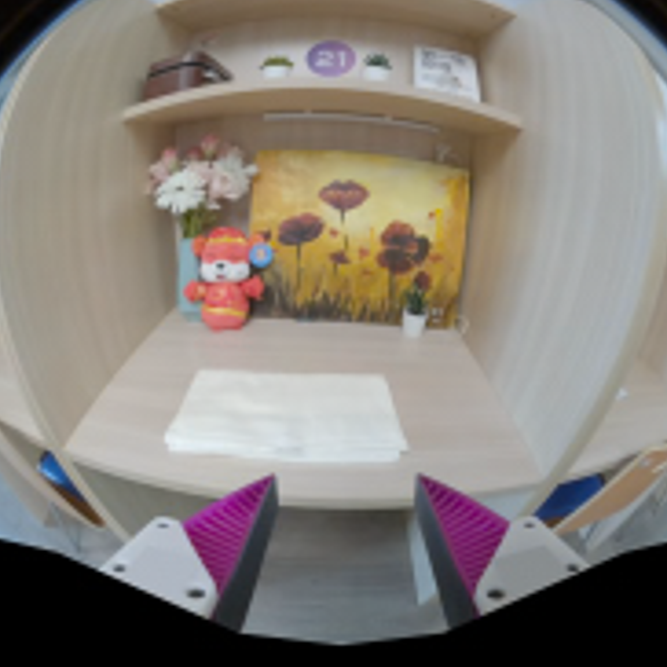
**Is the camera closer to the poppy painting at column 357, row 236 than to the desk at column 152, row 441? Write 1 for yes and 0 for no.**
0

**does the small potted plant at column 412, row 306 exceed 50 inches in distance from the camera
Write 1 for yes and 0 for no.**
0

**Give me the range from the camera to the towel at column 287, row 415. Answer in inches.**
17.8 inches.

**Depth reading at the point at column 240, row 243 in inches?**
25.4 inches.

